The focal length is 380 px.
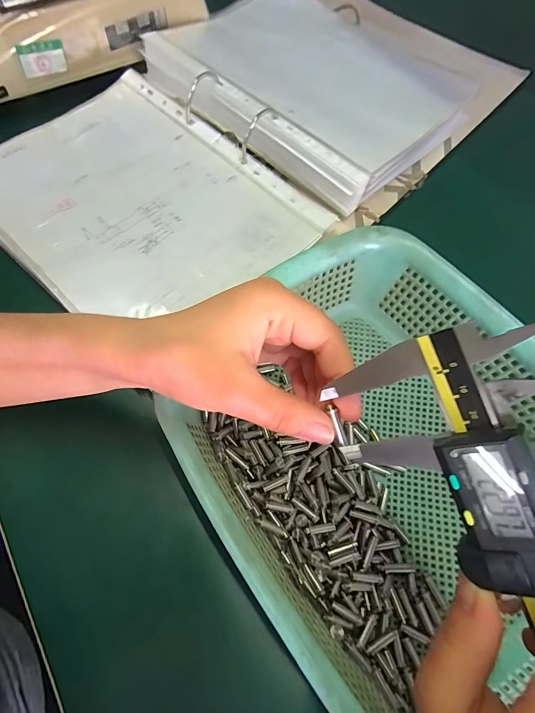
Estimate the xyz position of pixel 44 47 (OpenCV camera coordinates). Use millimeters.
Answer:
(-235, -324, 374)

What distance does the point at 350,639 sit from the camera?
23.7 centimetres

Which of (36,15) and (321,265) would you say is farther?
(36,15)

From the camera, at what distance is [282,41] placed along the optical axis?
458mm

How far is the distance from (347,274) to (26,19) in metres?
0.41

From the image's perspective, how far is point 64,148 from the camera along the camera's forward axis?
0.37m

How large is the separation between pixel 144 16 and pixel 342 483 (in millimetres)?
528

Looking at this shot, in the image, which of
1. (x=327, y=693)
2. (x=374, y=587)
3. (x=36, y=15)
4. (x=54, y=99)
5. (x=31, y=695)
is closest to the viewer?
(x=327, y=693)

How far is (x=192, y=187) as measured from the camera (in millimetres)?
374

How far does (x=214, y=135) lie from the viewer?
392 millimetres

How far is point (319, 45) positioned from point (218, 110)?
15.8cm

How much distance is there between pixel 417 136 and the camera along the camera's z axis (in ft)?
1.32

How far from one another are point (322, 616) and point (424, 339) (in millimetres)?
190

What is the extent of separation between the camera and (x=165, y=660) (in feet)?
0.78

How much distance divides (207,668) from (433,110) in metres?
0.54

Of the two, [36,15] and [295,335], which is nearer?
[295,335]

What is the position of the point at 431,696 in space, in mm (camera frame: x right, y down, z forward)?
(62, 132, 155)

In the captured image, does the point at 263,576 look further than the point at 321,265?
No

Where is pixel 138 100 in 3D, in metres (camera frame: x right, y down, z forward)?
(-0.145, -0.284, 0.406)

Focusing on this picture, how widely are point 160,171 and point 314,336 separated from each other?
0.30 m

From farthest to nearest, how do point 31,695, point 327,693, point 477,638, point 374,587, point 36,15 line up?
point 36,15, point 31,695, point 374,587, point 327,693, point 477,638

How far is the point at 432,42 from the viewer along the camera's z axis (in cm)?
54.7

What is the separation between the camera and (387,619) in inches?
9.88
